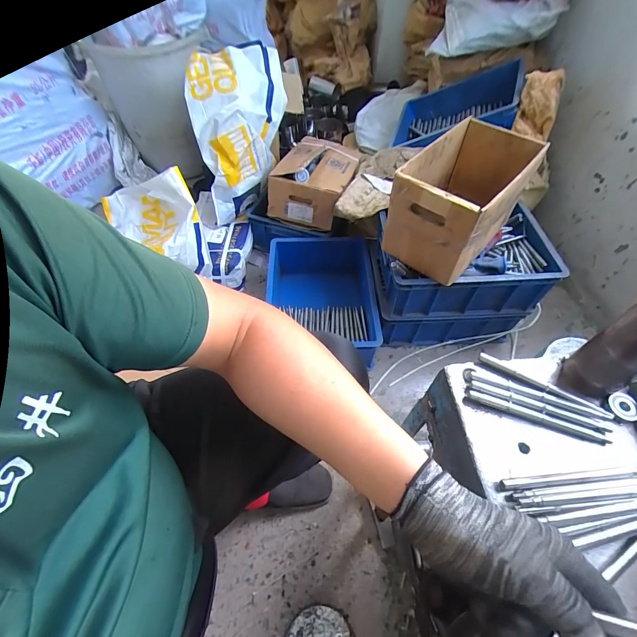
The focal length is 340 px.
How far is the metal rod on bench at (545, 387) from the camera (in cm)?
43.2
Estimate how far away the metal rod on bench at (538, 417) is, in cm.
41.7
